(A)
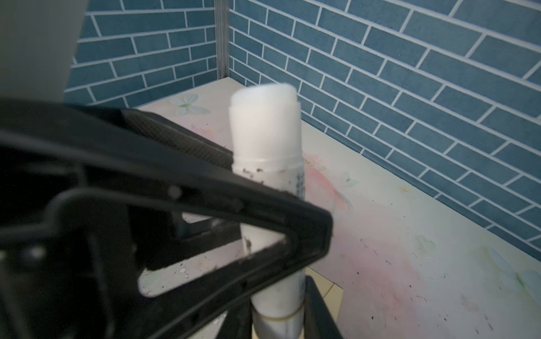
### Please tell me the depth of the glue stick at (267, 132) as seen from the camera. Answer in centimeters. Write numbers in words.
six centimetres

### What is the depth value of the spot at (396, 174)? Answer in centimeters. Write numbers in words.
fifty-four centimetres

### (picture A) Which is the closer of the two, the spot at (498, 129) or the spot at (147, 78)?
the spot at (498, 129)

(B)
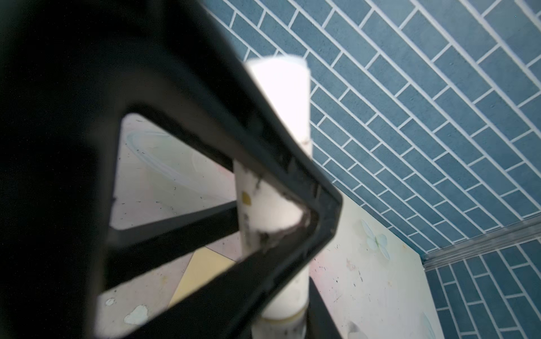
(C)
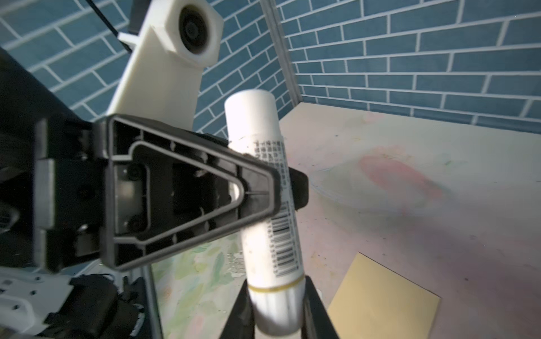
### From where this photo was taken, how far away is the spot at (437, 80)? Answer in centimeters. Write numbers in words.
forty-three centimetres

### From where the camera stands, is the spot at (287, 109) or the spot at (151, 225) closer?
the spot at (151, 225)

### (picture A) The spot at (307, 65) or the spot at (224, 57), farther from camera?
the spot at (224, 57)

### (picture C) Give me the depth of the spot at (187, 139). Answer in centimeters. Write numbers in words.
seven centimetres

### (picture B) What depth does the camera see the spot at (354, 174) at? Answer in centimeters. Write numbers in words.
fifty-seven centimetres

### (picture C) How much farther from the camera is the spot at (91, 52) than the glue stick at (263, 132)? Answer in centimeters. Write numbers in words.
thirty-six centimetres

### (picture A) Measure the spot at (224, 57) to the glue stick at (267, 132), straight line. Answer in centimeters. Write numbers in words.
seventy-four centimetres

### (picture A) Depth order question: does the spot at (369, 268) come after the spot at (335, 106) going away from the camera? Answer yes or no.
no

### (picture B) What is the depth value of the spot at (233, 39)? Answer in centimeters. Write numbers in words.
forty-eight centimetres

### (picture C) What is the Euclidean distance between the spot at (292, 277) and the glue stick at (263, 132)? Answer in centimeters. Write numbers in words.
five centimetres

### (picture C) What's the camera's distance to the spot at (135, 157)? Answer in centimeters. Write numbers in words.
eight centimetres

